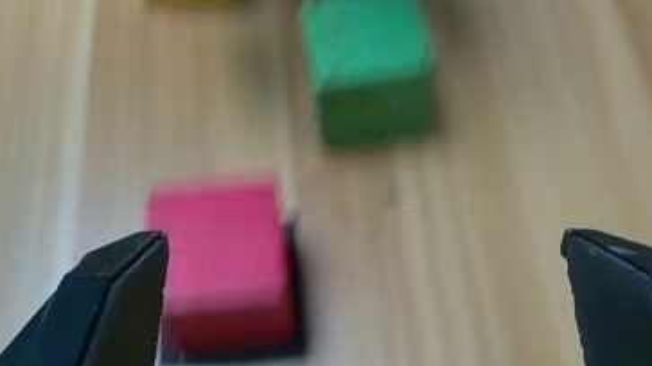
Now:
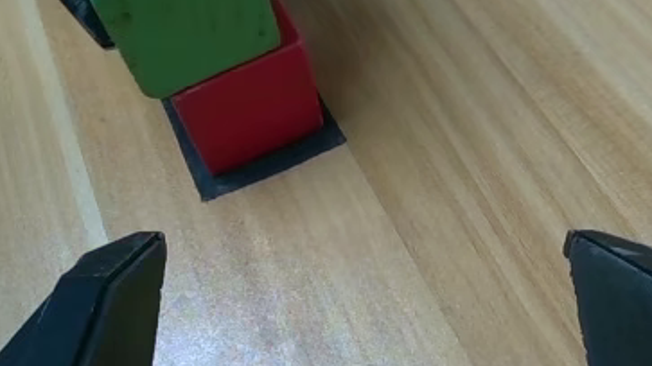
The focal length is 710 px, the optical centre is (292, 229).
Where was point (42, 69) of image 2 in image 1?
[86, 126]
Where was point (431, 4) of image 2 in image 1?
[470, 202]
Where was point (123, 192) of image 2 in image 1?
hidden
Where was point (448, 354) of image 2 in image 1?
out of view
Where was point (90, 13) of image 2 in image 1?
moved
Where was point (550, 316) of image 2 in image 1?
out of view
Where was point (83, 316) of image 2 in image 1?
on the gripper
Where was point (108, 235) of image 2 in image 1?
hidden
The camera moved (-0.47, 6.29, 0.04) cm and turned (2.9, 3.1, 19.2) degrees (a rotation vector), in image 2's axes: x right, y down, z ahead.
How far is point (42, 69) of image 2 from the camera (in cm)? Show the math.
Match in image 1: (86, 126)
Lens distortion: small
Without the rotation = (86, 126) rotated by (-2.9, -3.1, -19.2) degrees = (28, 241)
Shift in y = 241 - 69 = 172 px
Pixels from centre = 241 - 229 = 12 px
Depth = (focal length * move down - pixels from centre * move ahead) / shift = (710 * 6.29 - 12 * 0.04) / 172 = (4465.9 - 0.48) / 172 = 4465.42 / 172 = 26.0 cm
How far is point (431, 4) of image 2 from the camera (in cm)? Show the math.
Match in image 1: (470, 202)
Lens distortion: small
Without the rotation = (470, 202) rotated by (-2.9, -3.1, -19.2) degrees = (417, 187)
Shift in y = 187 - 4 = 183 px
Pixels from centre = 187 - 229 = -42 px
Depth = (focal length * move down - pixels from centre * move ahead) / shift = (710 * 6.29 - (-42) * 0.04) / 183 = (4465.9 - (-1.68)) / 183 = 4467.58 / 183 = 24.4 cm
